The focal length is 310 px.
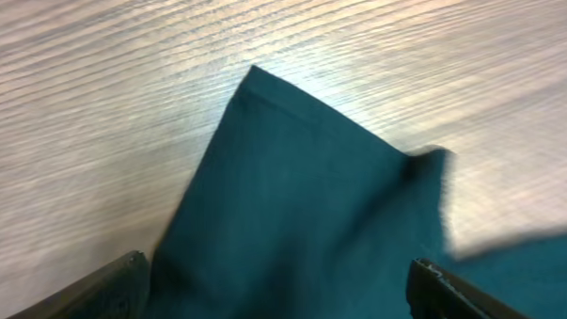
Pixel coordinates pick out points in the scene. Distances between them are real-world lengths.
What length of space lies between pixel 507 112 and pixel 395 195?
0.110 metres

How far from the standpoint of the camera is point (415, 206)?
20.0cm

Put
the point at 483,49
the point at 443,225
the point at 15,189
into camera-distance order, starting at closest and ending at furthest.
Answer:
1. the point at 15,189
2. the point at 443,225
3. the point at 483,49

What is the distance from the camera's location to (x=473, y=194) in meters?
0.211

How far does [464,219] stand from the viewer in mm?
207

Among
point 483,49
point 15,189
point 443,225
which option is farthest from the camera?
point 483,49

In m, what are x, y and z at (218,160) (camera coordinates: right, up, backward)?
(-0.039, -0.001, -0.185)

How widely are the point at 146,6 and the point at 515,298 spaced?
0.310 meters

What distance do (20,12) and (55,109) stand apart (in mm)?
62

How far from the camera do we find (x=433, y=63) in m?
0.217

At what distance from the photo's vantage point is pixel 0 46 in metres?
0.173

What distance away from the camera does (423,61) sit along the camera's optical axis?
216mm

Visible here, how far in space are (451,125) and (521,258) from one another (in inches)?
4.07

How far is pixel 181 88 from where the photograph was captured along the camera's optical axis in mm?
187

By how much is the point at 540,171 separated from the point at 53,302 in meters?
0.284

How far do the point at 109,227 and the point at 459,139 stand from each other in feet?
0.761

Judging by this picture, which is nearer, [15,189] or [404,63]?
[15,189]

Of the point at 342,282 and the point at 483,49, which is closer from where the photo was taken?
the point at 342,282

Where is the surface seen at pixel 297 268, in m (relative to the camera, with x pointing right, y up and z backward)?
(0.008, -0.066, -0.183)

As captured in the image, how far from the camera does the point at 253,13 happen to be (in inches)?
7.88

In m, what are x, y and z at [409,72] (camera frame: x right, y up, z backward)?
(0.088, 0.060, -0.213)

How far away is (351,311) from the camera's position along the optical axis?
0.187 m

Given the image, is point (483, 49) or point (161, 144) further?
point (483, 49)
